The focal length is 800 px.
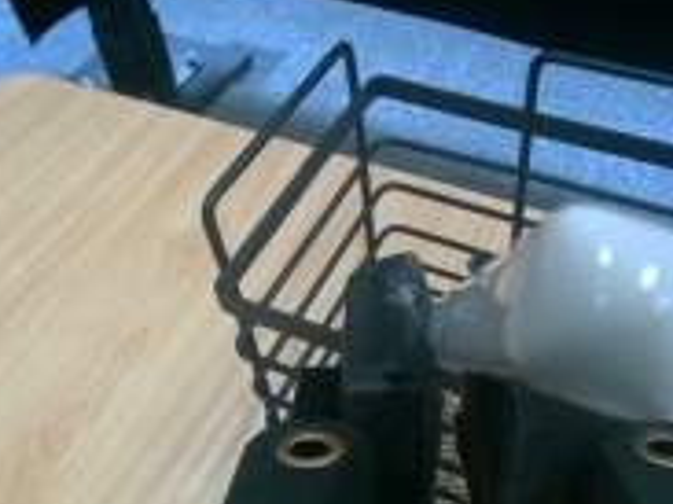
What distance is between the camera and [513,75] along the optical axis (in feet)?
4.728

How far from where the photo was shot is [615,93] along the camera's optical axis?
54.51 inches

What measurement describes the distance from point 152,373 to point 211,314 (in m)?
0.035

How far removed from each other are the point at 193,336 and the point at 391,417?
0.838 feet

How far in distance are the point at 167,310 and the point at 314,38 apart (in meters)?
1.317

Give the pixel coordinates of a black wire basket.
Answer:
[615,86]

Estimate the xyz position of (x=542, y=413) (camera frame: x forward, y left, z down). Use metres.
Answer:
(0.077, -0.020, 0.016)

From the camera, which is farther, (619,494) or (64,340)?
(64,340)

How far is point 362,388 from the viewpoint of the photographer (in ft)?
0.262

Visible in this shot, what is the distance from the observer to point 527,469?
78mm

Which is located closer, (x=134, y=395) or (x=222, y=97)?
(x=134, y=395)

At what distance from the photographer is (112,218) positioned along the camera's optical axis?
14.89 inches

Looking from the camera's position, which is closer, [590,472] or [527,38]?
[590,472]

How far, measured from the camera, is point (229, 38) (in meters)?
1.606

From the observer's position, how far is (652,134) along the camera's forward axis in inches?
51.61

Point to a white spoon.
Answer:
(615,314)

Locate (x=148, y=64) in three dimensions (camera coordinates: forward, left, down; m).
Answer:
(1.452, 0.330, -0.330)

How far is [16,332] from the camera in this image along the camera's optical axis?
0.338 m

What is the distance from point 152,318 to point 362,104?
0.165m
